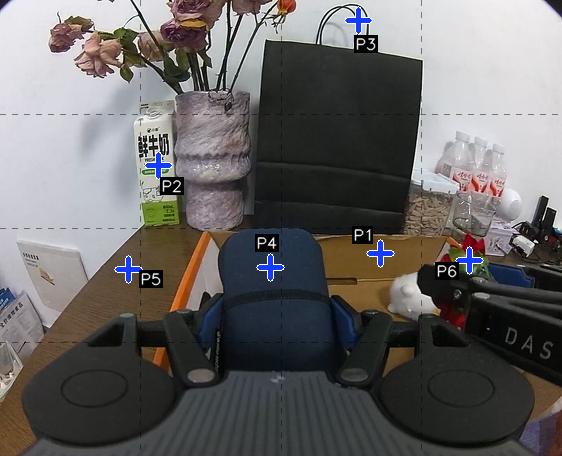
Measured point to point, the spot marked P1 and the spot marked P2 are 0.387 meters apart.
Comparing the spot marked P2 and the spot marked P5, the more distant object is the spot marked P2.
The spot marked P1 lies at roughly 0.320 meters from the camera.
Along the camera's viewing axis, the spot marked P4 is 0.150 meters out.
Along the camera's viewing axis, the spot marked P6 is 0.122 meters out.
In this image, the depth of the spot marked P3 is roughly 0.361 meters.
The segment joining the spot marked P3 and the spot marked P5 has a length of 0.596 meters.
